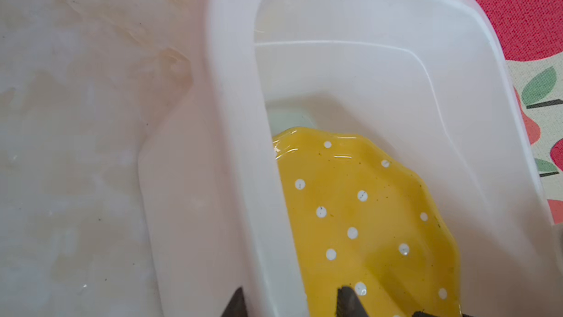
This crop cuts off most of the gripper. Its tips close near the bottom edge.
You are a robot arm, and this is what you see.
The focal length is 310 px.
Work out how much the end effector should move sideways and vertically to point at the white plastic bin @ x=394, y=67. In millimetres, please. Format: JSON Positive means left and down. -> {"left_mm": -72, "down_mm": -23}
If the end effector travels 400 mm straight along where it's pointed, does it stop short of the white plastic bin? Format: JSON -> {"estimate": false}
